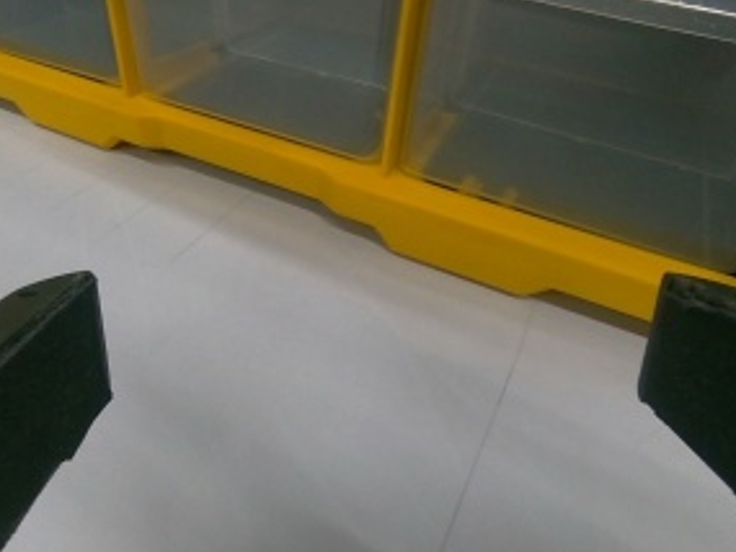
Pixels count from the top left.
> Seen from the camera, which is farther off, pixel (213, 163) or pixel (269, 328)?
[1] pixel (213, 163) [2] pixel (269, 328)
1
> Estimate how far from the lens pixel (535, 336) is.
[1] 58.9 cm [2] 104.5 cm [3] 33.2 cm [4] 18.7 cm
4
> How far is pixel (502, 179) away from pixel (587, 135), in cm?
2.9 cm
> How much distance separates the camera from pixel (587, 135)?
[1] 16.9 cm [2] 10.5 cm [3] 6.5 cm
1
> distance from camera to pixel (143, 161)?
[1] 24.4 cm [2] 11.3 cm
1
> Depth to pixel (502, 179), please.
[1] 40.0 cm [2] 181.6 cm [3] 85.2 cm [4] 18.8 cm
4
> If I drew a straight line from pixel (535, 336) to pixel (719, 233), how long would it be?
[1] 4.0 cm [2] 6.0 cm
2
